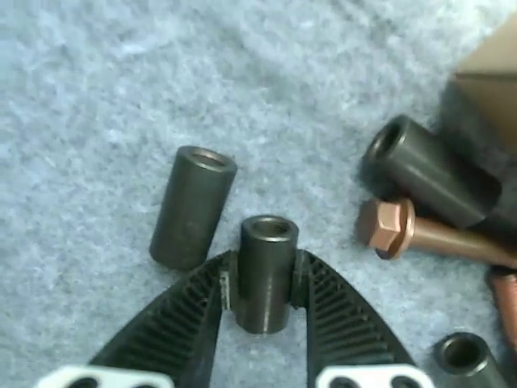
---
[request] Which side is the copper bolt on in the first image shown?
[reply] Right
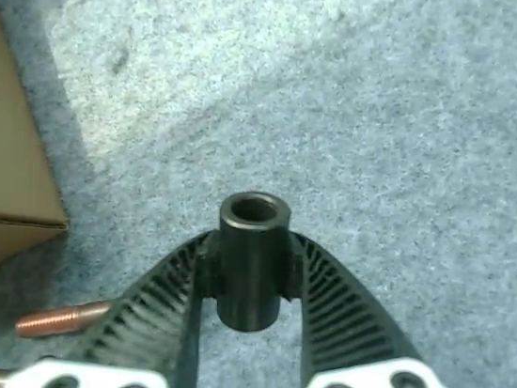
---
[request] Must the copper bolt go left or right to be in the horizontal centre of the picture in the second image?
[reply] Right
